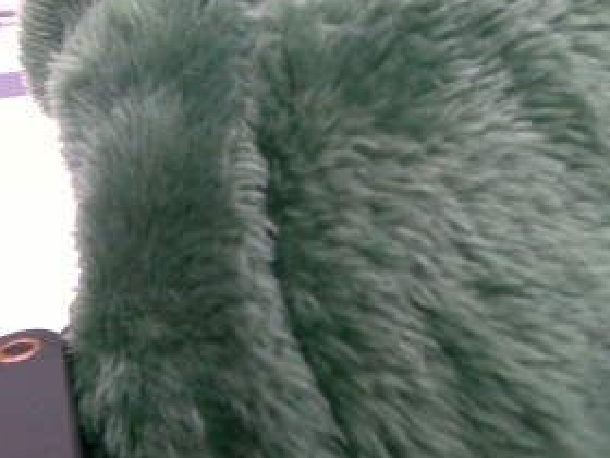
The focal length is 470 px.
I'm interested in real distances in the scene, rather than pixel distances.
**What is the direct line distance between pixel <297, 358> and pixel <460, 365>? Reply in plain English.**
The distance is about 1.9cm.

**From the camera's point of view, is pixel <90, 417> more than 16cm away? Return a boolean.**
False

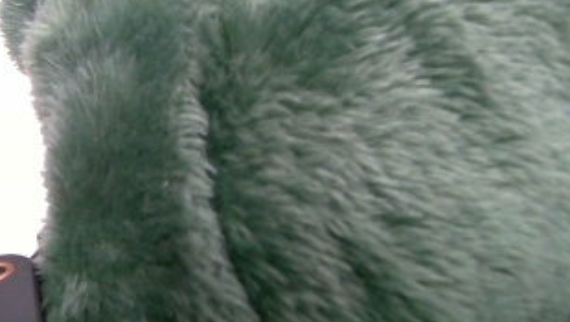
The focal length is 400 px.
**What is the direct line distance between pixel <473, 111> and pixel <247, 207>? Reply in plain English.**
The distance is about 3.4cm.

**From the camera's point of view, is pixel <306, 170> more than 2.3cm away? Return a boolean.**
True

